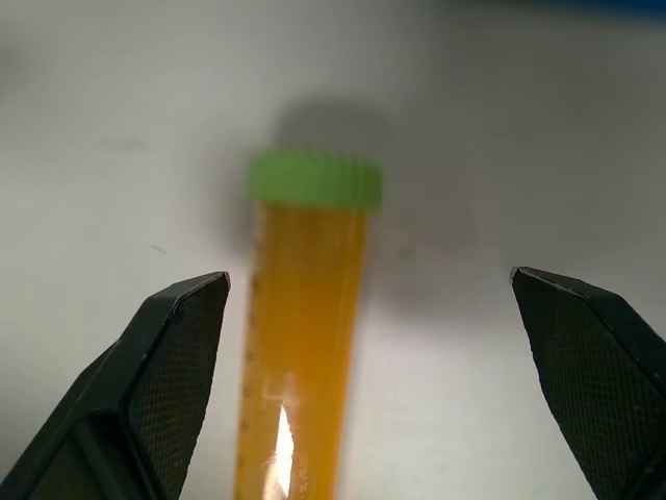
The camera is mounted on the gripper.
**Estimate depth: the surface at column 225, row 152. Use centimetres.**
Its depth is about 12.6 cm.

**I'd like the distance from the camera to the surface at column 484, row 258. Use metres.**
0.117 m.

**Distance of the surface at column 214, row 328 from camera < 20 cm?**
yes

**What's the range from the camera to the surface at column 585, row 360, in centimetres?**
Roughly 7.2 cm.

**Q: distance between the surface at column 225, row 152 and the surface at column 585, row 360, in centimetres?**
Estimated: 10.6 cm.

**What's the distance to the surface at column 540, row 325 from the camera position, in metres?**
0.088 m or so.

